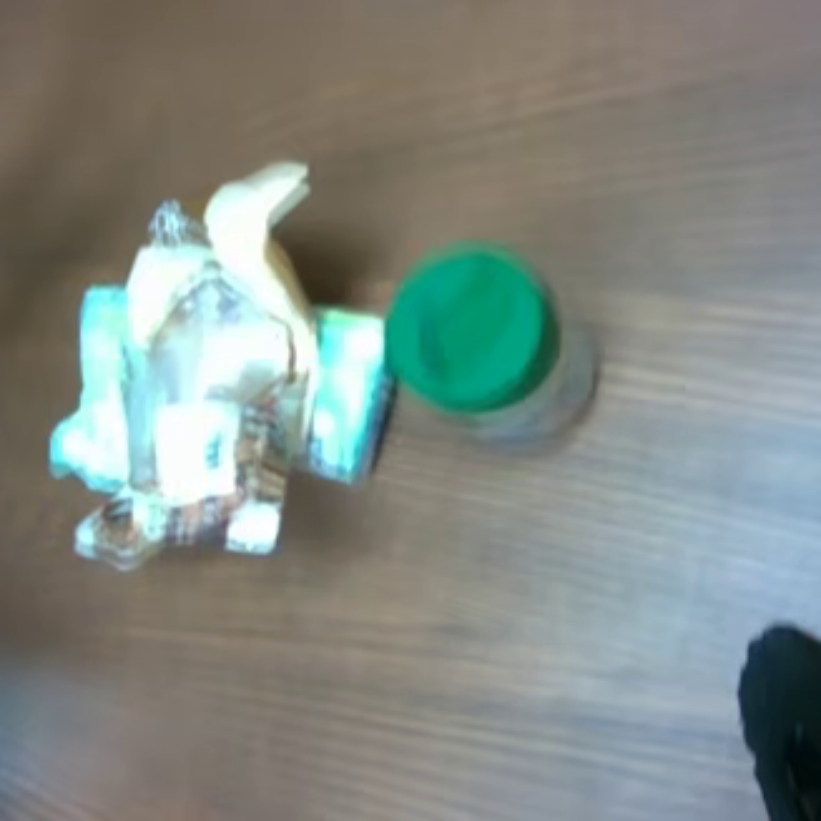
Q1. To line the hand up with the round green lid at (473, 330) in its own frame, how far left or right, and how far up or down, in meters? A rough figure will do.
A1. It's 0.04 meters right and 0.05 meters down.

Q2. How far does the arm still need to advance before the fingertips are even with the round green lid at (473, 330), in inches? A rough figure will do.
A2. Roughly 9 inches ahead of the tips.

